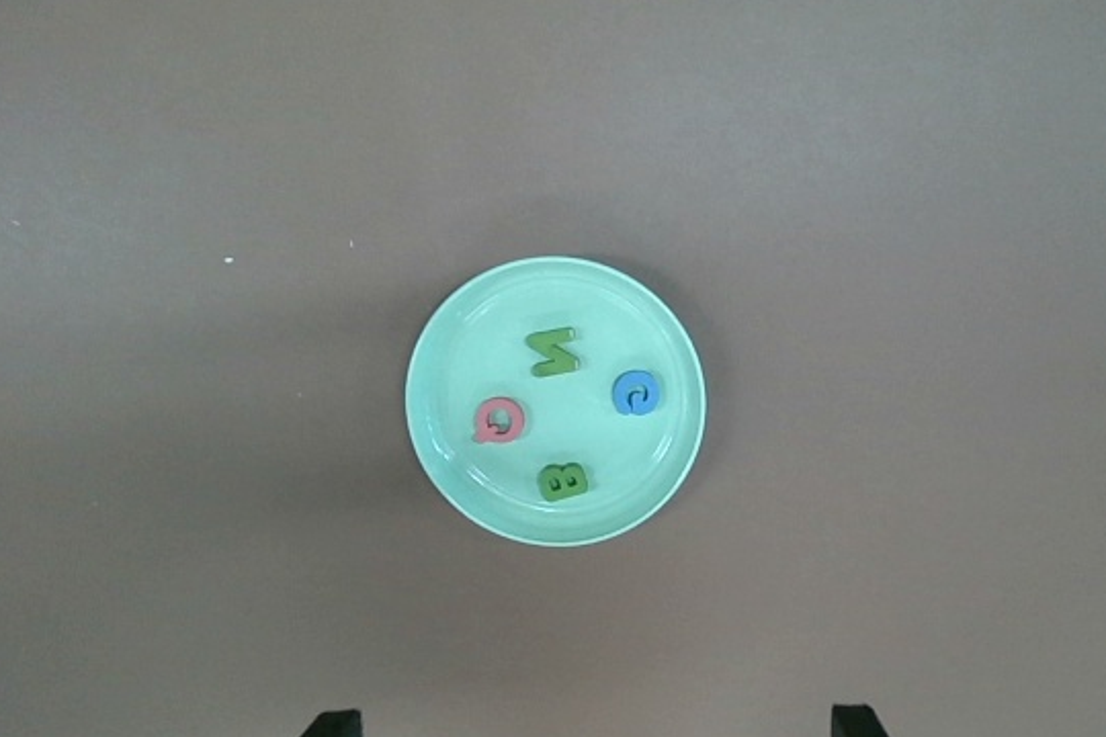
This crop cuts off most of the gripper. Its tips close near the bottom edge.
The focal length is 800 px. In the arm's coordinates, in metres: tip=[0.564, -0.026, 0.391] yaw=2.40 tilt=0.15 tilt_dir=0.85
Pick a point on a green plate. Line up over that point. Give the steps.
Green plate: pixel (556, 379)
Where the gripper would land: (624, 368)
Gap right in the picture ≈ -0.046 m
Gap up in the picture ≈ -0.007 m
Picture right, in the arm's axes = (cos(yaw), sin(yaw)) = (cos(2.40), sin(2.40)) = (-0.737, 0.675)
Picture up, in the arm's axes = (-sin(yaw), cos(yaw)) = (-0.675, -0.737)
Move = gap right × picture right + gap up × picture up = -0.046 × (-0.737, 0.675) + (-0.007) × (-0.675, -0.737) = (0.039, -0.026) m
Goal = tip + move = (0.564, -0.026) + (0.039, -0.026) = (0.603, -0.052) m
Length of the move = √(0.039² + (-0.026)²) = 0.047 m
Already lined up (within 0.02 m)? 0.047 ≥ 0.02, so no
